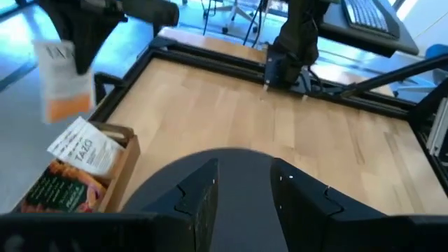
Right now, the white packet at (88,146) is 305 mm from the gripper tips.
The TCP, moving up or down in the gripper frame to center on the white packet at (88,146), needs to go 82 mm down.
